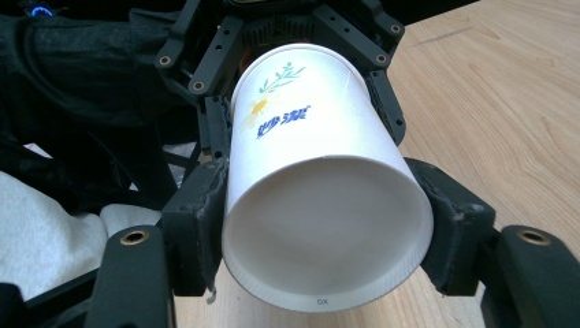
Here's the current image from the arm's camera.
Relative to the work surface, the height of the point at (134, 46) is 15.2cm.
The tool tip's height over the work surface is 12.8cm.
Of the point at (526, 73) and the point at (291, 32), the point at (526, 73) is lower.
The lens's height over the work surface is 21.0cm.
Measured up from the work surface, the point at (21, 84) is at 15.6cm.
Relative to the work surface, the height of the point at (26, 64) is 17.0cm.
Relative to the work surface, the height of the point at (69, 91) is 13.3cm.
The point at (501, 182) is 0.0cm above the work surface.
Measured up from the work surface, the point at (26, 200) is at 8.6cm.
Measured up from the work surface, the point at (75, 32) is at 17.6cm.
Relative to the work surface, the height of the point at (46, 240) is 6.2cm.
